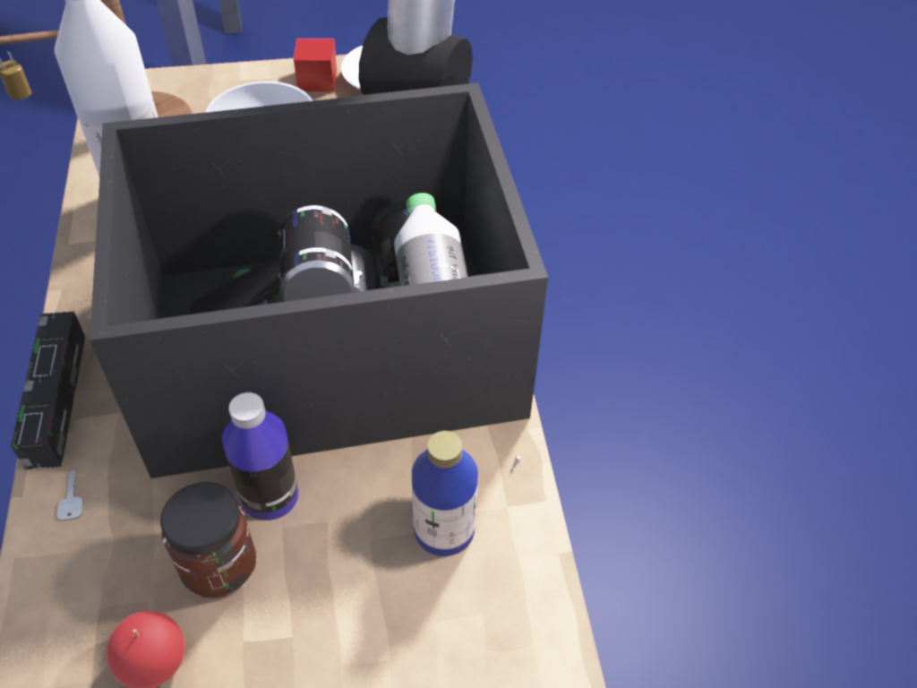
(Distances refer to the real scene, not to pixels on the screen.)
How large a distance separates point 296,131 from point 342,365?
292 mm

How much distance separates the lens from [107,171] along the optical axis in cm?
93.9

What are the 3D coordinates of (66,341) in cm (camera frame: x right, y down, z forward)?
(-42.3, -0.2, 102.5)

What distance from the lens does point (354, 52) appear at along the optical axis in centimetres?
141.7

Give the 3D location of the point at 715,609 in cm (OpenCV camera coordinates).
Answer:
(50.7, 52.4, 187.4)

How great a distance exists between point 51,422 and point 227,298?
0.22 metres

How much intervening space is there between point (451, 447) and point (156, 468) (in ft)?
1.08

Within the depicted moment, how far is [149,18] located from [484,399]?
2.71m

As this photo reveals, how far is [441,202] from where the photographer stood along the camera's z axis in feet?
3.77

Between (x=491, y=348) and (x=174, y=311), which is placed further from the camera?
(x=174, y=311)

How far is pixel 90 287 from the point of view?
3.735ft

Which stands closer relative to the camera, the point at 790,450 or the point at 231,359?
the point at 231,359

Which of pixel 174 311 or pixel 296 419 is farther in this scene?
pixel 174 311

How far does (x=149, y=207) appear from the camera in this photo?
1066 millimetres

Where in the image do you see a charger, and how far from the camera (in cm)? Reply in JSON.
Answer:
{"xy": [13, 80], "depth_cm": 115.3}

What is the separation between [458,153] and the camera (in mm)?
1095

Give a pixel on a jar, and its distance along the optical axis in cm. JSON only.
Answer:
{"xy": [208, 539], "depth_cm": 81.8}

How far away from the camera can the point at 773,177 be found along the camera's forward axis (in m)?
2.71

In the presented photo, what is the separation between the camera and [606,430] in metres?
2.15
